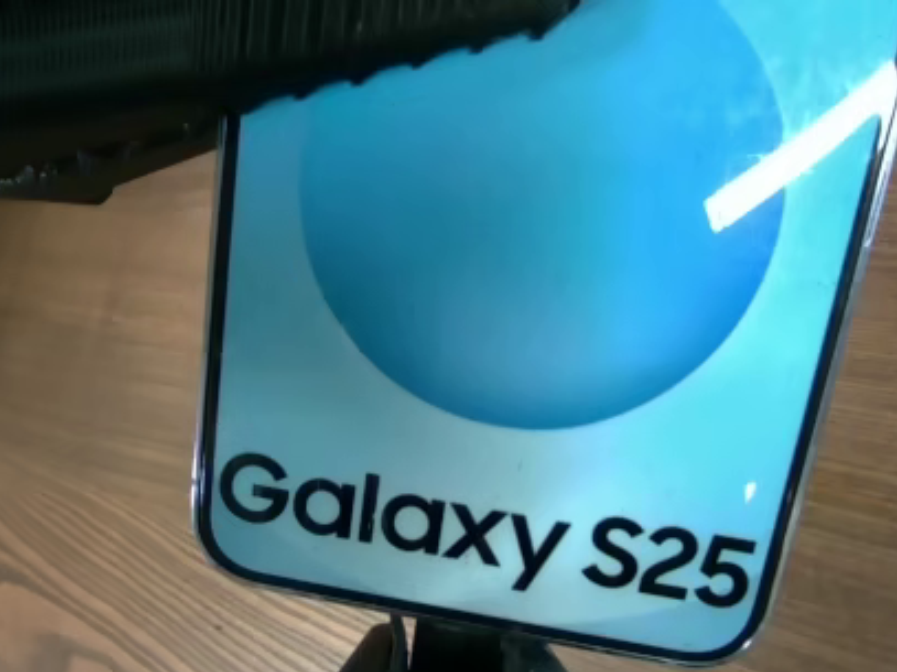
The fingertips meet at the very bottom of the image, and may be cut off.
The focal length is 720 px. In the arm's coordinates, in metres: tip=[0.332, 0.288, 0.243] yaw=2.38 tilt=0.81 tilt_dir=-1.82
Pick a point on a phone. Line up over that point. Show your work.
Phone: pixel (545, 228)
Where the gripper would land: (456, 656)
Offset right in the image ≈ 0.022 m
Offset up in the image ≈ 0.048 m
Image right, in the arm's axes = (cos(yaw), sin(yaw)) = (cos(2.38), sin(2.38)) = (-0.724, 0.690)
Image up, in the arm's axes = (-sin(yaw), cos(yaw)) = (-0.690, -0.724)
Move = offset right × image right + offset up × image up = 0.022 × (-0.724, 0.690) + 0.048 × (-0.690, -0.724) = (-0.049, -0.020) m
New position = tip + move = (0.332, 0.288) + (-0.049, -0.020) = (0.283, 0.268) m
Length of the move = √((-0.049)² + (-0.020)²) = 0.053 m
Lined up to begin with (within 0.02 m)? 0.053 ≥ 0.02, so no
